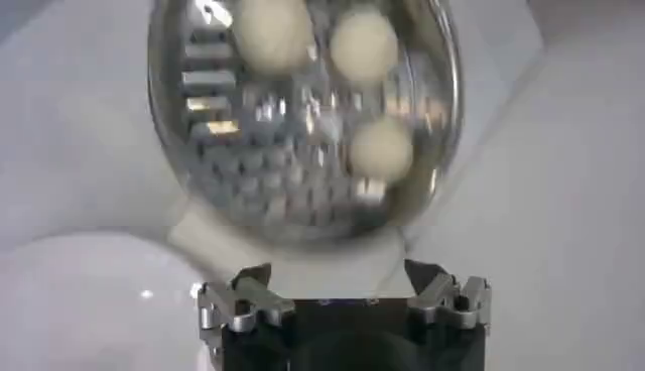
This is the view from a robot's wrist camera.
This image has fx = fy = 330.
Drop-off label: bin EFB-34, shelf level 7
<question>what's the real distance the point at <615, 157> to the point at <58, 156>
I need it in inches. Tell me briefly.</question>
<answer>28.4 inches</answer>
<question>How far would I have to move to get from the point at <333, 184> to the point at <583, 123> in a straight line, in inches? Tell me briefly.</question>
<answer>18.3 inches or so.</answer>
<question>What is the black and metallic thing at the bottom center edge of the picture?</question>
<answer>The gripper</answer>
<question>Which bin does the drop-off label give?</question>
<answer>EFB-34</answer>
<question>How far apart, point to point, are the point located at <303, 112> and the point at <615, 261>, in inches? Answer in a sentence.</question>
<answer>I get 15.5 inches.</answer>
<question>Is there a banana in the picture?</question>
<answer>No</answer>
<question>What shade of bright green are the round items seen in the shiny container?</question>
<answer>They aren't green; they're off-white.</answer>
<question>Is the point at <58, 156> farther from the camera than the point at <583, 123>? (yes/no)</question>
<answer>No</answer>
